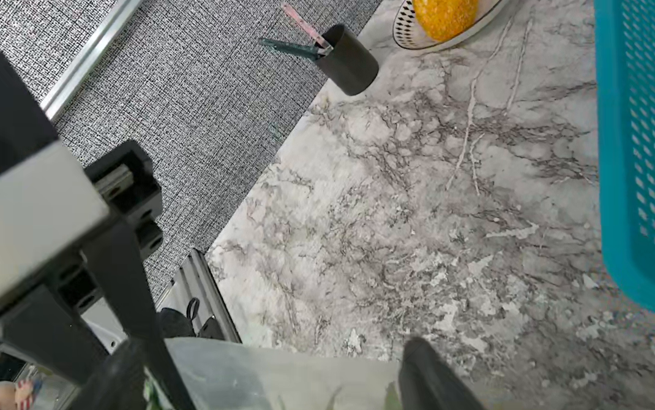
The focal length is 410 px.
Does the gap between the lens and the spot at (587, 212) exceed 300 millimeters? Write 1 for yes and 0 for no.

1

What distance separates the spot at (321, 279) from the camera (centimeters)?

I'd estimate 59 centimeters.

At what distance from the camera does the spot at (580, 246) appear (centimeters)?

It's about 40 centimeters away.

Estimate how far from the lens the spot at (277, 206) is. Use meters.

Its depth is about 0.75 meters.

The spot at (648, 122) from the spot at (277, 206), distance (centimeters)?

About 54 centimeters.

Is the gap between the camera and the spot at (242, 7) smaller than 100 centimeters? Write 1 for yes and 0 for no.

1

